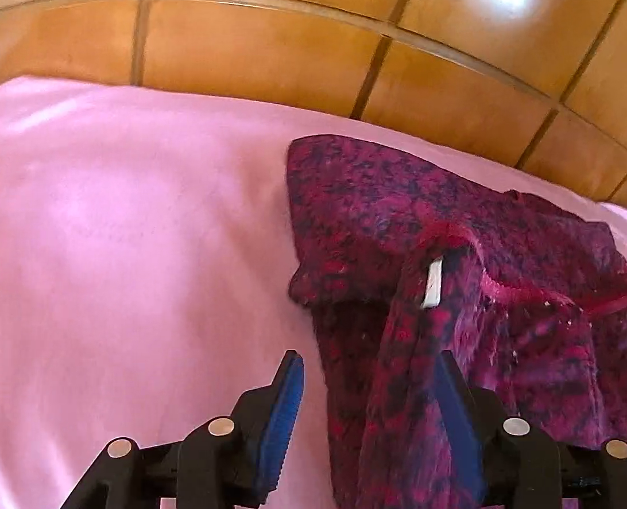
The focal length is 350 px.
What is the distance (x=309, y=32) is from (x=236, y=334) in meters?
0.436

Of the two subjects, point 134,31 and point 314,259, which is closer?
point 314,259

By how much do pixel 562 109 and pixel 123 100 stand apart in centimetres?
75.5

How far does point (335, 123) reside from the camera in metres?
0.479

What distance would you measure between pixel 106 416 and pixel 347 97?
526 millimetres

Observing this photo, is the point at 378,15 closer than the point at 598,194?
Yes

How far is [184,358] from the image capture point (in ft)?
0.627

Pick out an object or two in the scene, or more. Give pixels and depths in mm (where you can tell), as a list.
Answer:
- small white label (430, 286)
- glossy wooden panelled headboard (314, 5): 411 mm
- dark red patterned garment (486, 349)
- pink bedcover (84, 292): 201 mm

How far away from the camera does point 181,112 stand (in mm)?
400

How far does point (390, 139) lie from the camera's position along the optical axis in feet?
1.594

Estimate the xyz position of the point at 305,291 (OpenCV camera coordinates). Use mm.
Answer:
(-5, 22, 214)

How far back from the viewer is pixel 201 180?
30.6 cm

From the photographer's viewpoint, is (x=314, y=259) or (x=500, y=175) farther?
(x=500, y=175)

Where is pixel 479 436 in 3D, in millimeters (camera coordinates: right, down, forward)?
(37, 42, 67)

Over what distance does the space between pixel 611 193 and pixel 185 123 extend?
39.21 inches

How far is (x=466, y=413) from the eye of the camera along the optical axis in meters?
0.077

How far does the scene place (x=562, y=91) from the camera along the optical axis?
499 millimetres

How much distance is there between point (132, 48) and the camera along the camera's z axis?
0.418 m
